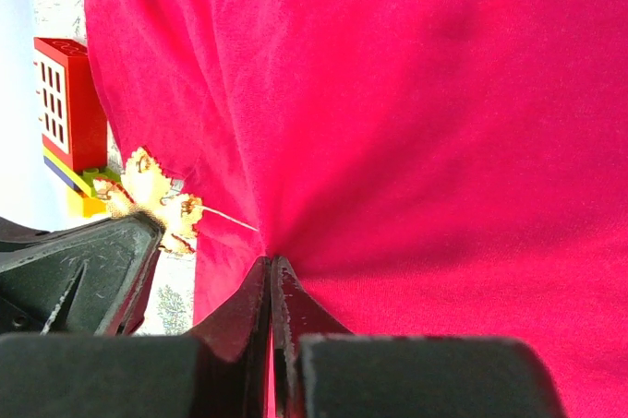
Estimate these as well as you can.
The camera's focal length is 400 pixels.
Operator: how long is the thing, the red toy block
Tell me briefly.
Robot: 11 cm.
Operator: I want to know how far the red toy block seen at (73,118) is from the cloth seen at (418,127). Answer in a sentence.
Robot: It's about 28 cm.
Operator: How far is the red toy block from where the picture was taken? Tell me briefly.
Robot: Roughly 32 cm from the viewpoint.
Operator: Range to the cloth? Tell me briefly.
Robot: Close to 14 cm.
